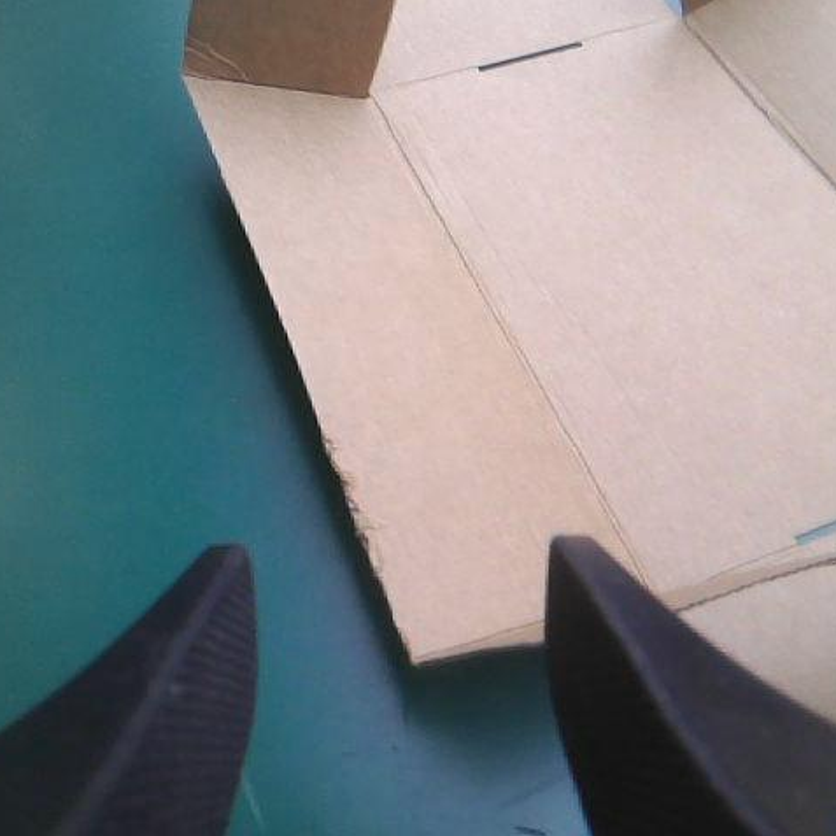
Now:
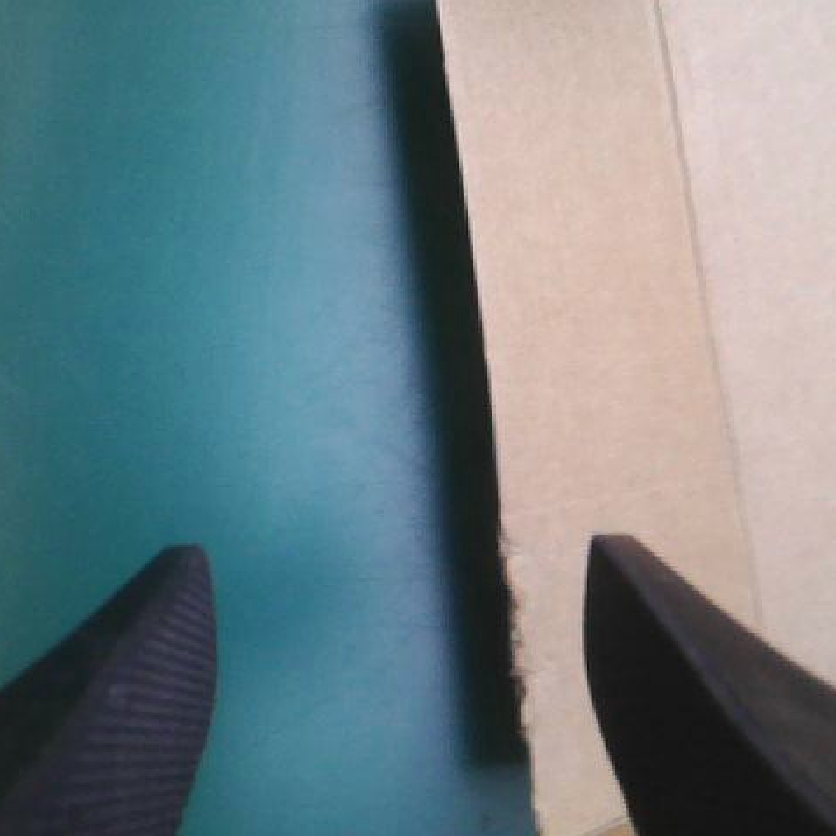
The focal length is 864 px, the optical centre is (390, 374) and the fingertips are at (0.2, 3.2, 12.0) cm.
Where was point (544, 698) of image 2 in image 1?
[386, 546]
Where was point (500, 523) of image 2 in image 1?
[321, 431]
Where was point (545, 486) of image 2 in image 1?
[356, 404]
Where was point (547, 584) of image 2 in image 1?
[371, 467]
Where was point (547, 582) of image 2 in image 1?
[371, 466]
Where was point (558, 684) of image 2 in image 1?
[398, 537]
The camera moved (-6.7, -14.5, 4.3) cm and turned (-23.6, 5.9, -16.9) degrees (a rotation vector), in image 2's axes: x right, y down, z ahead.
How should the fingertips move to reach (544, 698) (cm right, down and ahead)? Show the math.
Match in image 1: (386, 546)
Lens distortion: small
Corrected for the turn = (386, 546) rotated by (23.6, -5.9, 16.9) degrees = (299, 168)
Disparity in y = 168 - 698 = -530 px
Pixels from centre = 168 - 374 = -206 px
Depth = (focal length × move down - pixels from centre × move ahead) / disparity = (864 × (-14.5) - (-206) × 4.3) / (-530) = (-12528 - (-885.8)) / (-530) = -11642.2 / (-530) = 22.0 cm
Right of the camera = (x - centre x) × depth / focal length = (544 - 390) × 22.0 / 864 = 3.9 cm
Down from the camera = (y - centre y) × depth / focal length = (698 - 374) × 22.0 / 864 = 8.2 cm
Offset = (right, down, depth) - fingertips = (3.9, 8.2, 22.0) - (0.2, 3.2, 12.0) = (3.7, 5.0, 10.0) cm
Between the fingers? no
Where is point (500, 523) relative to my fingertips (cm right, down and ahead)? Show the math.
Match in image 1: (321, 431)
Lens distortion: small
Corrected for the turn = (321, 431) rotated by (23.6, -5.9, 16.9) degrees = (264, 26)
Disparity in y = 26 - 523 = -497 px
Pixels from centre = 26 - 374 = -348 px
Depth = (focal length × move down - pixels from centre × move ahead) / disparity = (864 × (-14.5) - (-348) × 4.3) / (-497) = (-12528 - (-1496.4)) / (-497) = -11031.6 / (-497) = 22.2 cm
Right of the camera = (x - centre x) × depth / focal length = (500 - 390) × 22.2 / 864 = 2.8 cm
Down from the camera = (y - centre y) × depth / focal length = (523 - 374) × 22.2 / 864 = 3.8 cm
Offset = (right, down, depth) - fingertips = (2.8, 3.8, 22.2) - (0.2, 3.2, 12.0) = (2.6, 0.6, 10.2) cm
Between the fingers? no
